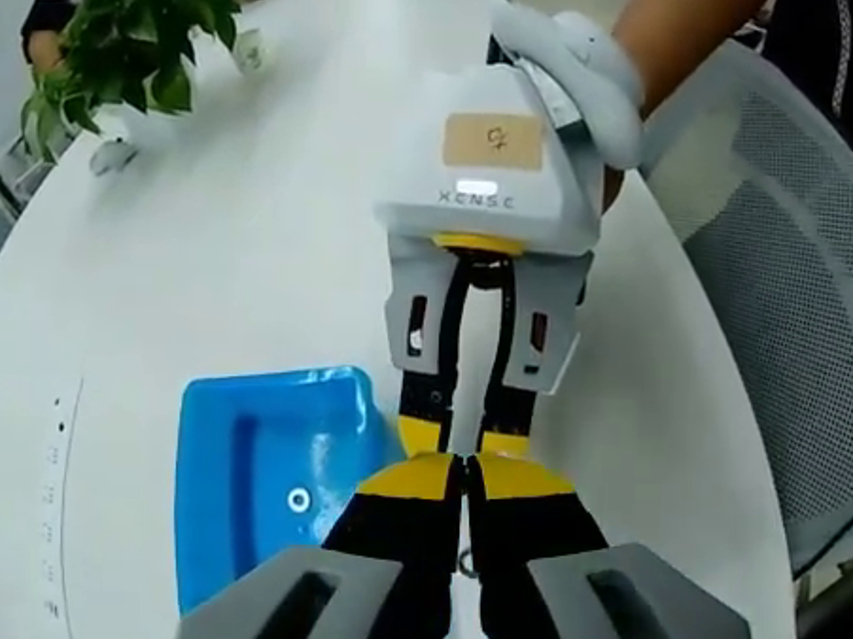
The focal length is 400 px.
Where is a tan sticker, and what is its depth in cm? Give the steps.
Location: (488, 140)
Endpoints: (445, 141), (541, 141)
Size in pixels = 541 - 445 = 96 px
Real size ≈ 2.5 cm
Depth = focal length · real size / size in pixels = 400 · 2.5 / 96 = 10.4 cm
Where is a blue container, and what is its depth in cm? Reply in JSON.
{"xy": [278, 447], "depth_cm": 22.0}
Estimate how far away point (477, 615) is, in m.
0.158
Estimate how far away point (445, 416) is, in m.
0.172
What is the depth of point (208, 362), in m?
0.260
